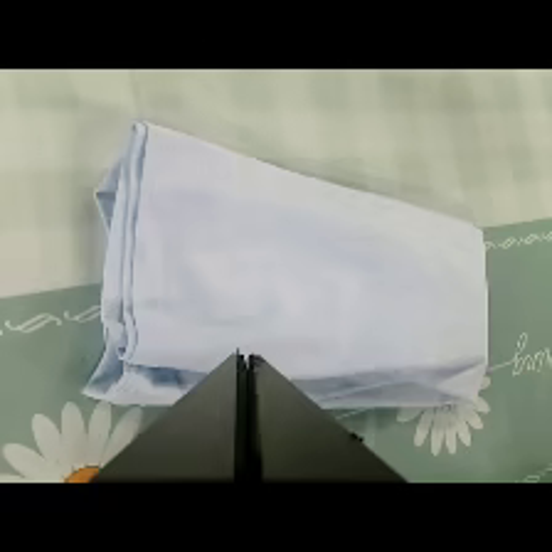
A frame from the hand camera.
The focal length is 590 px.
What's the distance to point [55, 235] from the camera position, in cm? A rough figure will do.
Close to 37 cm.
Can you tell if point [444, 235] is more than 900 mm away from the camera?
no
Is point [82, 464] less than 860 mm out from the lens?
yes
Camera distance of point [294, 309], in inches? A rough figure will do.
Depth: 17 in.
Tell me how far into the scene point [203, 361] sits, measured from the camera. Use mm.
Roughly 400 mm from the viewpoint.
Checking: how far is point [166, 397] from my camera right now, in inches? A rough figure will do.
Maybe 16 in.
